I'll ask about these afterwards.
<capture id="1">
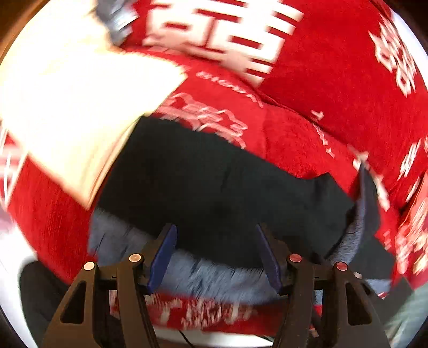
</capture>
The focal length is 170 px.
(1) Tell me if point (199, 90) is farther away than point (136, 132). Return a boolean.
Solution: true
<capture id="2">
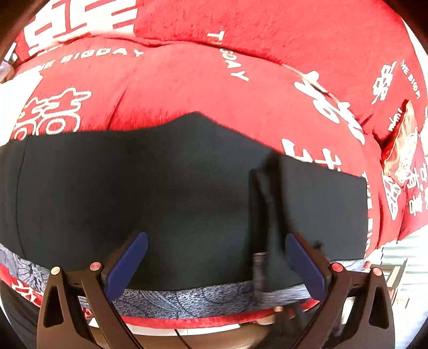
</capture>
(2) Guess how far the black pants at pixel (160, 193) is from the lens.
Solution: That's 142mm.
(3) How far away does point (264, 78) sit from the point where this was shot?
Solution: 279mm or so.
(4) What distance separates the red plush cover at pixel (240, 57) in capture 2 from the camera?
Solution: Roughly 288mm from the viewpoint.
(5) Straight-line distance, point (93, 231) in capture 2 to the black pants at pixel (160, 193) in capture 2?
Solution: Around 76mm, point to point.
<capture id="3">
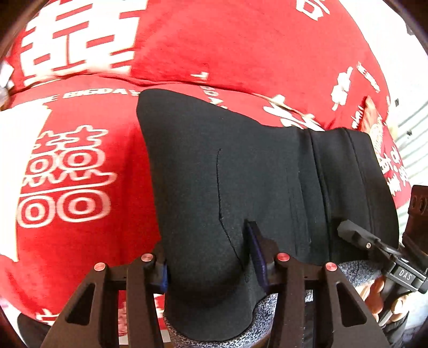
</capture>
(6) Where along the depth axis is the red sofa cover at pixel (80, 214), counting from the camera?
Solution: 166mm from the camera.
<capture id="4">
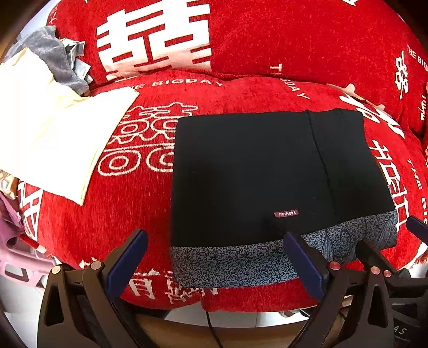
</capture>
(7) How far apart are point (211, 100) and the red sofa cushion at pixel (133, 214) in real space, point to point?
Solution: 284mm or so.
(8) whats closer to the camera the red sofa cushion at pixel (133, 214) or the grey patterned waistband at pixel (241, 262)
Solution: It's the grey patterned waistband.
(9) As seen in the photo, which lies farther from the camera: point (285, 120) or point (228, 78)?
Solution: Point (228, 78) is further.
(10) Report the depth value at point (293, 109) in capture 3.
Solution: Its depth is about 509mm.
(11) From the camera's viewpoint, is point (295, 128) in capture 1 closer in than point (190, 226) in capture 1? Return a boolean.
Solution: false
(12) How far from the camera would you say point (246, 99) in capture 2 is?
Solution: About 234mm.
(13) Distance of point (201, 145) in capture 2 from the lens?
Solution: Looks like 157mm.
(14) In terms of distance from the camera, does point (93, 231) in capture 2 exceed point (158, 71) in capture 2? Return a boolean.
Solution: false
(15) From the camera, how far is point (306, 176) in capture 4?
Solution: About 145mm.
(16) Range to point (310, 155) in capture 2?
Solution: That's 240mm.
